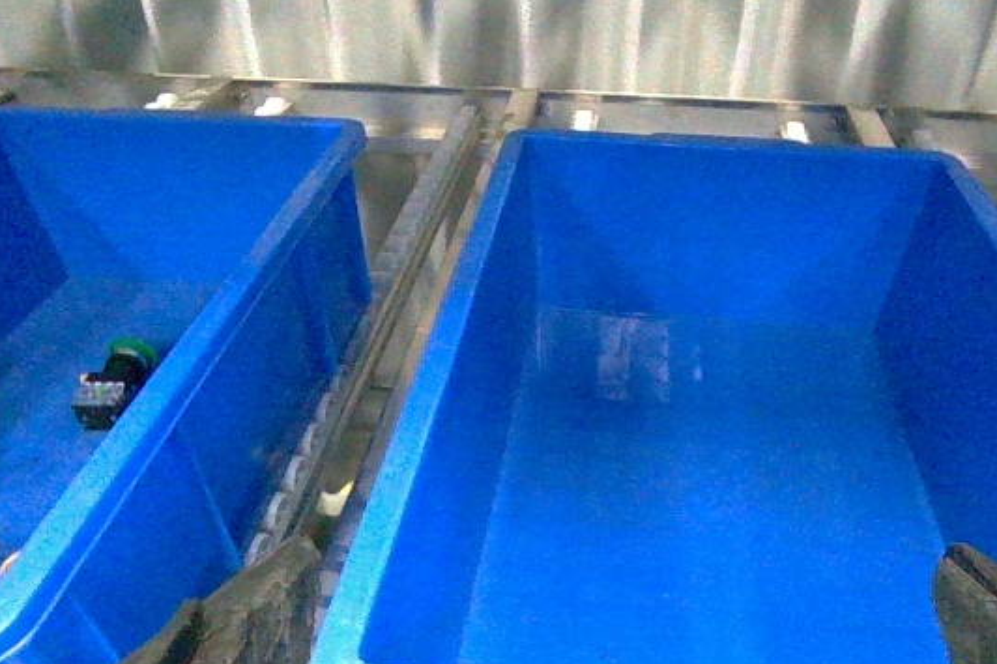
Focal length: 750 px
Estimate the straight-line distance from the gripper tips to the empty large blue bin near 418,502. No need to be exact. 25 centimetres
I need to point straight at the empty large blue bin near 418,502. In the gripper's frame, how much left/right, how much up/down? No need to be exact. 7 centimetres left, 14 centimetres down
